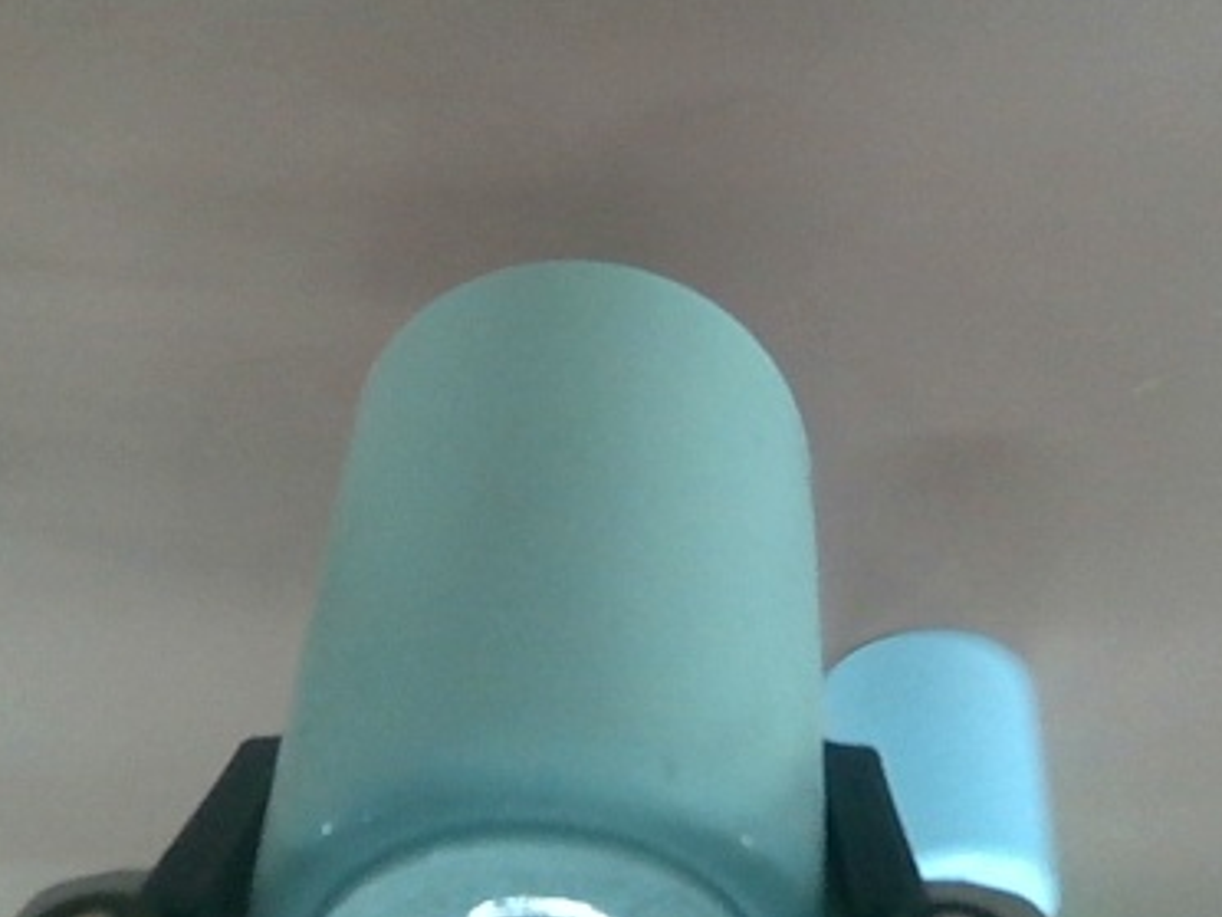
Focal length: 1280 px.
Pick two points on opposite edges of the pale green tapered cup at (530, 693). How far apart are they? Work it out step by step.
True size: about 5.4 cm
Opposite edges: (297, 693), (819, 693)
Size in pixels = 819 - 297 = 522 px
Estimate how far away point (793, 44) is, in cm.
32.3
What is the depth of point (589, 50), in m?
0.325
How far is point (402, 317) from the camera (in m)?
0.367
